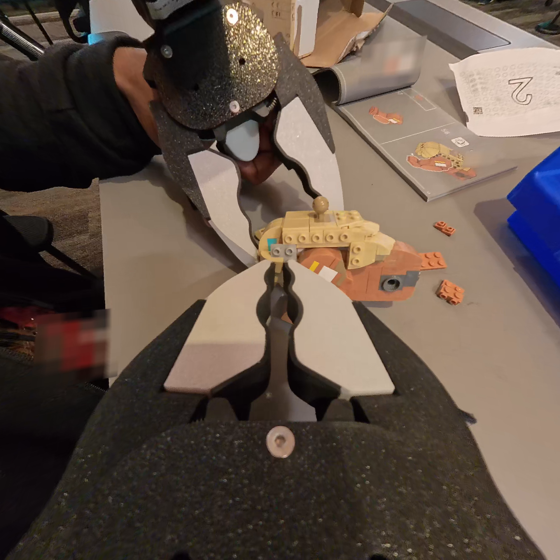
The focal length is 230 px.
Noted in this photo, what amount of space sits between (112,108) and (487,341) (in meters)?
0.353

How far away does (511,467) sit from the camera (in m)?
0.140

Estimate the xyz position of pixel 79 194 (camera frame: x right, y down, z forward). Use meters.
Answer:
(-1.205, -0.515, 1.414)

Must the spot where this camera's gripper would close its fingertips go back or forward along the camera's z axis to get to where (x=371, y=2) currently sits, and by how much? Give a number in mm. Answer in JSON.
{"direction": "forward", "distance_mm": 373}

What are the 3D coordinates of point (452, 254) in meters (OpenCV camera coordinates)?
(0.155, -0.023, 0.211)

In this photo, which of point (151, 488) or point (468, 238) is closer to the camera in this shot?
point (151, 488)

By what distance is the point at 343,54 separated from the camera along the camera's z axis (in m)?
0.354

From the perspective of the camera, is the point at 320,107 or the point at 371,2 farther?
the point at 371,2

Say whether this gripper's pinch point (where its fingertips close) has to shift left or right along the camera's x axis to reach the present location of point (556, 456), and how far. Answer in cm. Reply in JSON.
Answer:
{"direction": "right", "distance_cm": 16.8}

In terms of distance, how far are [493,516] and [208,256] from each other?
0.208 metres

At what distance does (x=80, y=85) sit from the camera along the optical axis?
0.616 ft

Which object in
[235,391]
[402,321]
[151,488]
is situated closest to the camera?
[151,488]

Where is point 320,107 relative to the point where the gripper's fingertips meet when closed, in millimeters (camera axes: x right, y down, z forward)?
(26, -100, 6)

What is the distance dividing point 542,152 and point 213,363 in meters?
0.427

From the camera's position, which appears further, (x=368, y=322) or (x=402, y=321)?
(x=402, y=321)

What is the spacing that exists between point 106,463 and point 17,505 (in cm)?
19.5

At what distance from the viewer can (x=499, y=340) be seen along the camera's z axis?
0.176 metres

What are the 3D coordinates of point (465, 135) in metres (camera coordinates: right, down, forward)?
(0.228, -0.177, 0.287)

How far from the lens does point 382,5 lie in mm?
507

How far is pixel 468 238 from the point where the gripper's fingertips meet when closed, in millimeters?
194

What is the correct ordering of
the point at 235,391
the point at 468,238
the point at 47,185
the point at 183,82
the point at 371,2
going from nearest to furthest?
1. the point at 235,391
2. the point at 183,82
3. the point at 468,238
4. the point at 47,185
5. the point at 371,2

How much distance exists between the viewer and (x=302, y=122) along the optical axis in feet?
0.493

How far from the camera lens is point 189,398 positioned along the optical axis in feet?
0.201

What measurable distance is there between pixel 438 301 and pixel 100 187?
346 mm

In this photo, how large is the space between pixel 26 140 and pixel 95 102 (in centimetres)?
7.5

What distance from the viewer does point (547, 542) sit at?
0.125 meters

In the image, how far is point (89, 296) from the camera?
0.938 feet
